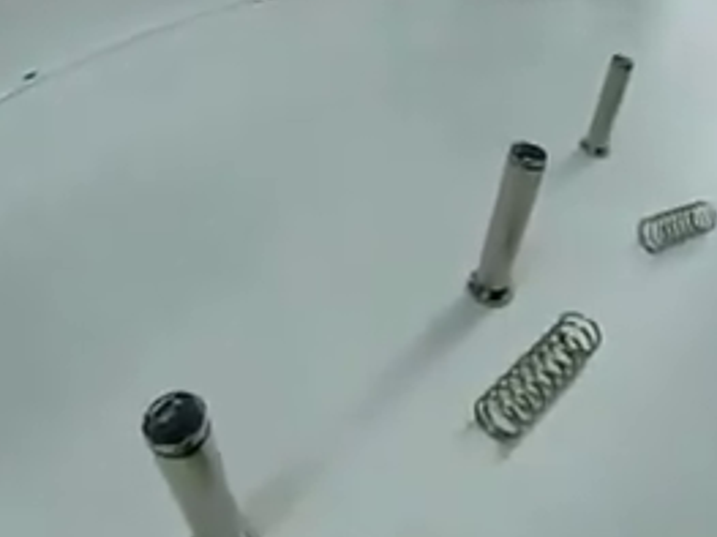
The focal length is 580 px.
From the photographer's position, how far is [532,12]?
0.55m

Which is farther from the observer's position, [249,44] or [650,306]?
[249,44]

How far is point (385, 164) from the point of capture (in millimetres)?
269

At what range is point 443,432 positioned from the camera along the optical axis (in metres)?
0.16

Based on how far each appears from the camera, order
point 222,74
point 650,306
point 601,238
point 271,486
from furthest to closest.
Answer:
point 222,74 → point 601,238 → point 650,306 → point 271,486

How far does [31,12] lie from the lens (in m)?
0.59

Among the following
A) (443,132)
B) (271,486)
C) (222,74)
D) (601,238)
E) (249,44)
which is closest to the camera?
(271,486)

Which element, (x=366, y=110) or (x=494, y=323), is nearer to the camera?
(x=494, y=323)

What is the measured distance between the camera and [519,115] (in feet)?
1.07

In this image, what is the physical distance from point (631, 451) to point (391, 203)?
0.454 feet

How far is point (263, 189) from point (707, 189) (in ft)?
0.80

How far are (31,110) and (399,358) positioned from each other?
314 mm

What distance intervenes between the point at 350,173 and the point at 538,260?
0.302 feet

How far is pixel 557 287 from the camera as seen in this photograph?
21.0 centimetres

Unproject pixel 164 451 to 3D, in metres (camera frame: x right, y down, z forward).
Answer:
(-0.032, 0.029, 0.088)

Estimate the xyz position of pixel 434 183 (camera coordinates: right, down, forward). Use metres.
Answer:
(0.033, -0.039, 0.258)

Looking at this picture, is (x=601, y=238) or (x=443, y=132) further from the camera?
(x=443, y=132)

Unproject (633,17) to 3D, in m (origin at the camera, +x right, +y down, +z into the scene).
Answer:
(0.333, -0.345, 0.633)

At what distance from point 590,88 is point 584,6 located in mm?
326

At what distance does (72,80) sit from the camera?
0.37 m

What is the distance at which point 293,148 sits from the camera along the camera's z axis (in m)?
0.28

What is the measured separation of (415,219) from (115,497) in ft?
0.51

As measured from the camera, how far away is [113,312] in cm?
19.1
